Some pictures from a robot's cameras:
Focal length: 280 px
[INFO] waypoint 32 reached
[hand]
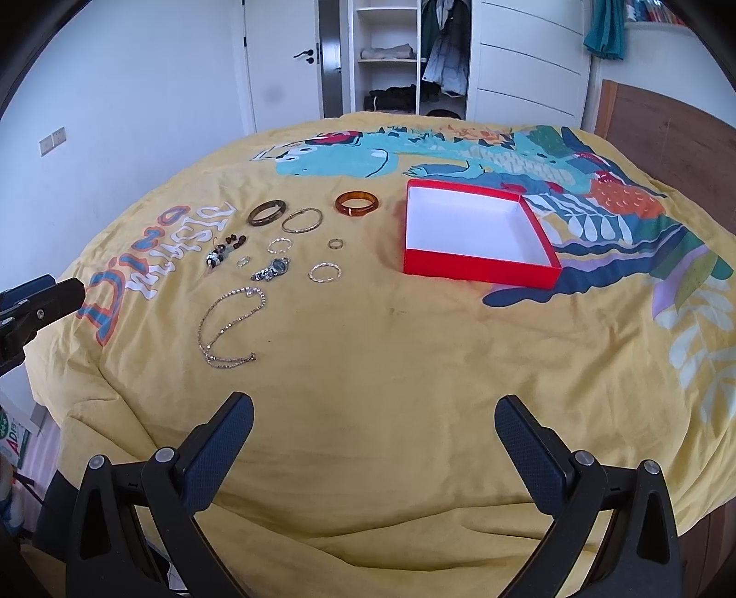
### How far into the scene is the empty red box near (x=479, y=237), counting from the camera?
0.39 metres

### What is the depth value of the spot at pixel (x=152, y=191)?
0.70 metres

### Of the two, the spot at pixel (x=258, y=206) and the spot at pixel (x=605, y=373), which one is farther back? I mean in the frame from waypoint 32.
The spot at pixel (x=258, y=206)

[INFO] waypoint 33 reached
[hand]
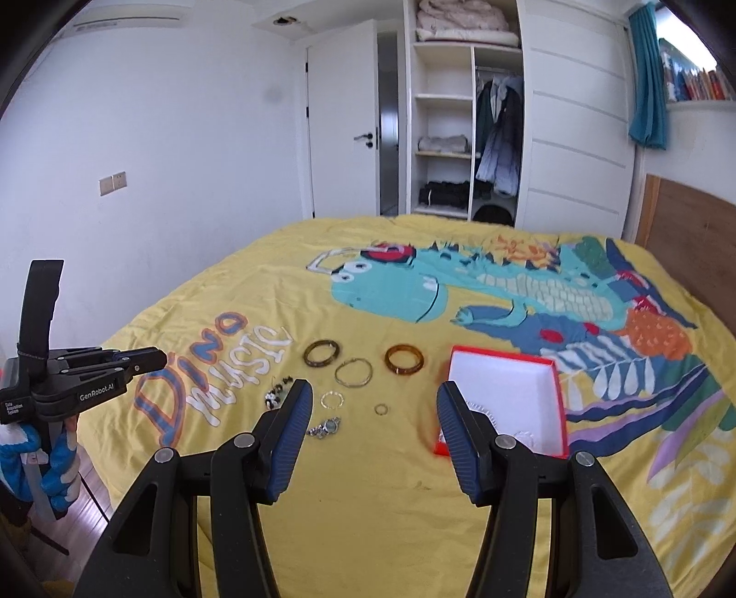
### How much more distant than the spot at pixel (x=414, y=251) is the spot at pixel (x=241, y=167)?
0.73 metres

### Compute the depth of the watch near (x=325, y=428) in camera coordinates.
0.41 metres

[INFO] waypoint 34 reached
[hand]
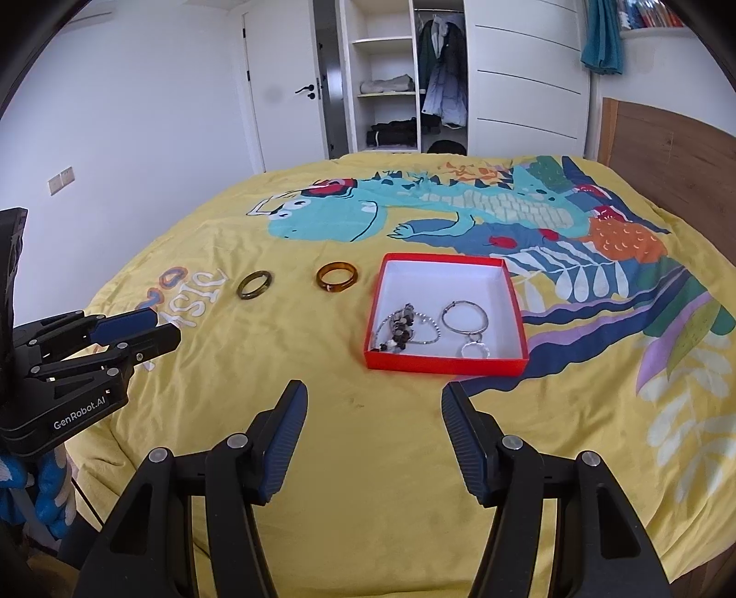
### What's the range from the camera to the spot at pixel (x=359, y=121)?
1.42 metres

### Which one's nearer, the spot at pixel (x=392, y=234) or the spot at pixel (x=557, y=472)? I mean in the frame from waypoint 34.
The spot at pixel (x=557, y=472)

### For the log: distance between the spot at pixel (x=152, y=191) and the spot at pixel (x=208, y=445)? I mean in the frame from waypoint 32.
1.07 metres

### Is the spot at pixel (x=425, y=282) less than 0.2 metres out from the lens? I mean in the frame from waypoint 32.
No

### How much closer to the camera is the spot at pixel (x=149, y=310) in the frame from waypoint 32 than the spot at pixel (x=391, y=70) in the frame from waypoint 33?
1.22 metres

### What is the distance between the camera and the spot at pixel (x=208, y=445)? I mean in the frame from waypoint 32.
0.07 metres

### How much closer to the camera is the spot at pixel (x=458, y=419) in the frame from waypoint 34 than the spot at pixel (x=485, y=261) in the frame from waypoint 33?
0.80 metres

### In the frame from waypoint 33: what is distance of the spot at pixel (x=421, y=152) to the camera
1.51 metres

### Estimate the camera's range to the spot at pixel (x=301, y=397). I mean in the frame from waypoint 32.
0.23 metres

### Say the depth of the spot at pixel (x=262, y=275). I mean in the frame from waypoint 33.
0.86 metres

